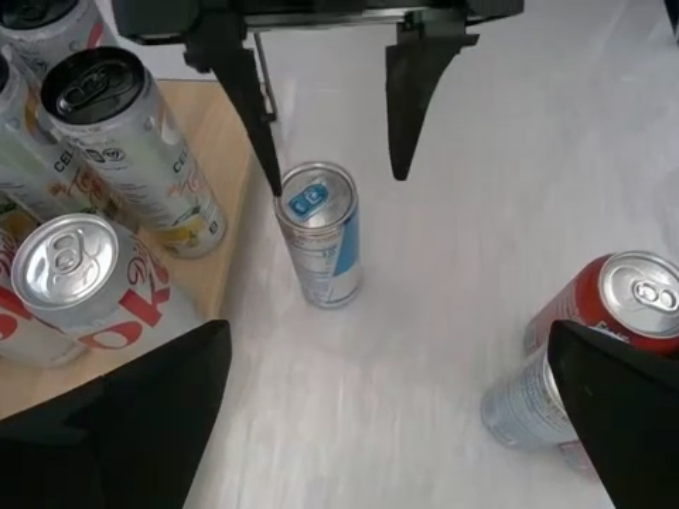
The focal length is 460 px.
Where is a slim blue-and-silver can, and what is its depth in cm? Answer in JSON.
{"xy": [316, 205], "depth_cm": 25.9}
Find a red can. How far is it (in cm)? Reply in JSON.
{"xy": [630, 296], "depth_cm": 25.2}
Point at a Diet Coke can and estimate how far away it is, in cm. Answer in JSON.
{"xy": [92, 283], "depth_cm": 22.2}
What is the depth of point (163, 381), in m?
0.075
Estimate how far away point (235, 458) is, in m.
0.340
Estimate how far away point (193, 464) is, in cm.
8.7
